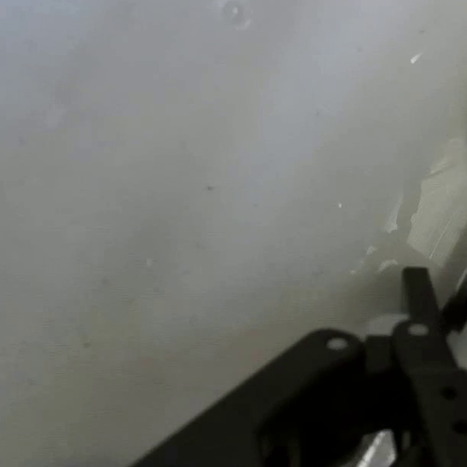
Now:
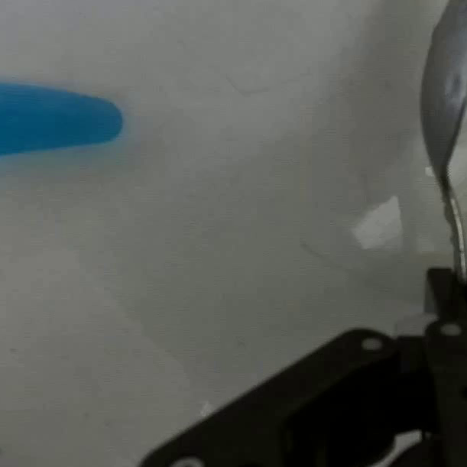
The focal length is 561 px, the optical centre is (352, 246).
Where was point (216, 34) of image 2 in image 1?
[188, 351]
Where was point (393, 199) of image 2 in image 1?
hidden
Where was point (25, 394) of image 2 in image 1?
out of view
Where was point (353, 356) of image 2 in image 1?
on the gripper
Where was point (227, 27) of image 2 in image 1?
[196, 340]
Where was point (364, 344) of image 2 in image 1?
on the gripper
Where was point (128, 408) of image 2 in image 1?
out of view
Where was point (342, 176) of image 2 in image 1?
hidden
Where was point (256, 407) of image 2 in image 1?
on the gripper
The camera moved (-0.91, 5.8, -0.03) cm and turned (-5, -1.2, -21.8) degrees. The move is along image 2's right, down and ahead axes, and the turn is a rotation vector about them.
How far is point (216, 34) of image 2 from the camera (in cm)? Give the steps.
In image 1: (188, 351)
Lens distortion: small
Corrected for the turn = (188, 351) rotated by (5, 1.2, 21.8) degrees = (184, 237)
Parallax in y = 237 − 34 = 203 px
Pixels from centre = 237 − 246 = -9 px
Depth = (focal length × move down − pixels from centre × move ahead) / parallax = (561 × 5.8 − (-9) × (-0.03)) / 203 = (3253.8 − 0.27) / 203 = 3253.53 / 203 = 16.0 cm
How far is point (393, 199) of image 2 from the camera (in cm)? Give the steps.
In image 1: hidden, so can't triangulate
Estimated depth ≈ 17.8 cm
